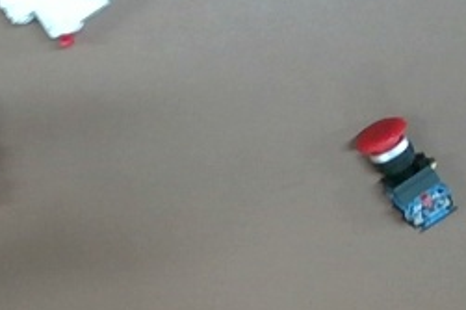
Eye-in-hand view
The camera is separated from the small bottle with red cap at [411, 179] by 50.4 cm.
